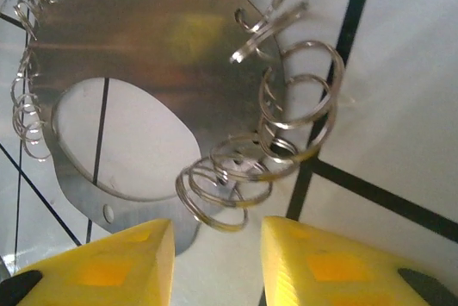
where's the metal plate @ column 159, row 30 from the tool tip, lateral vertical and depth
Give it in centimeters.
left 2.0, up 4.3 and forward 5.5
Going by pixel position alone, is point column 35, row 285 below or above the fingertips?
below
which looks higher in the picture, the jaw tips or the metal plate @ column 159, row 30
the metal plate @ column 159, row 30
